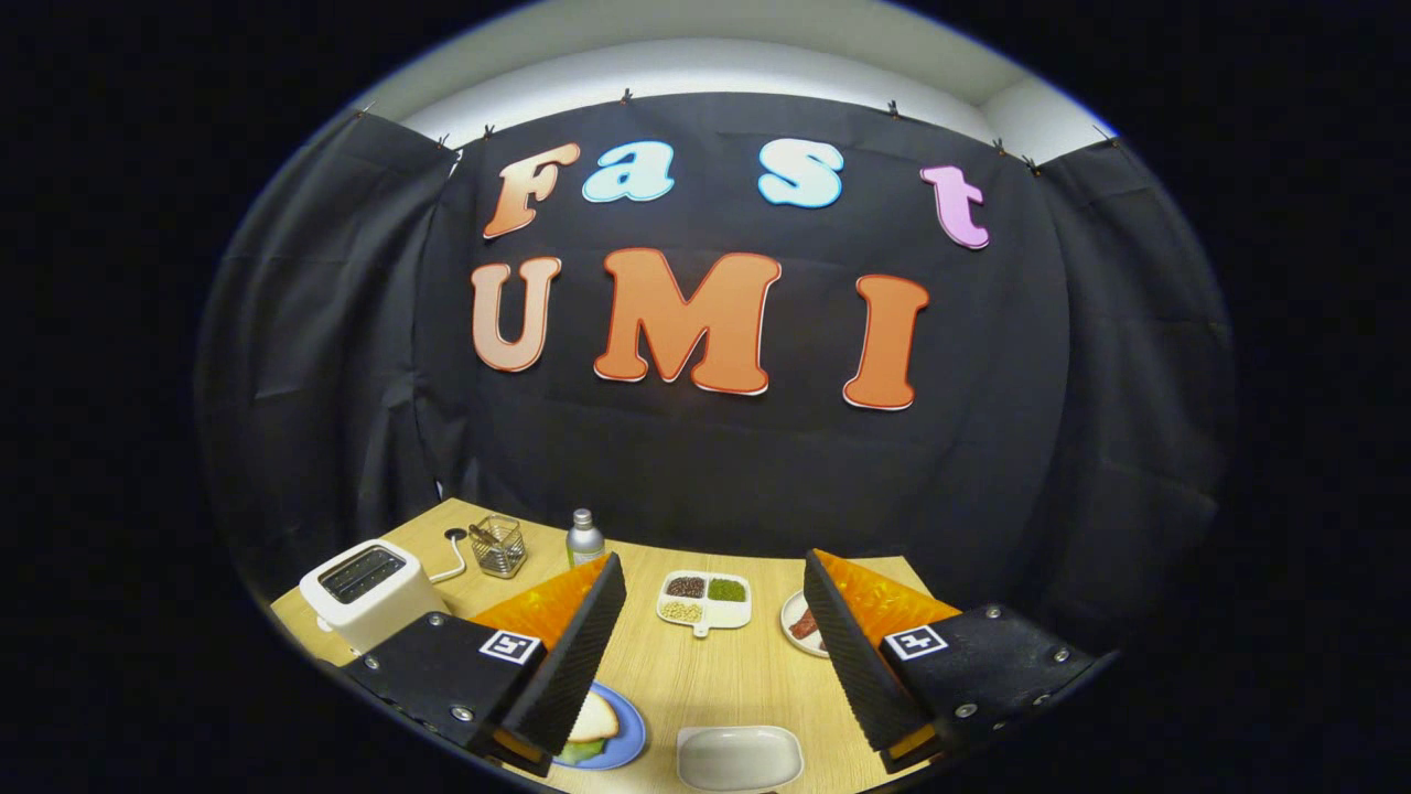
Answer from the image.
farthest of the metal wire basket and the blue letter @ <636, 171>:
blue letter
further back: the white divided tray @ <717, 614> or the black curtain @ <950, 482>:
black curtain
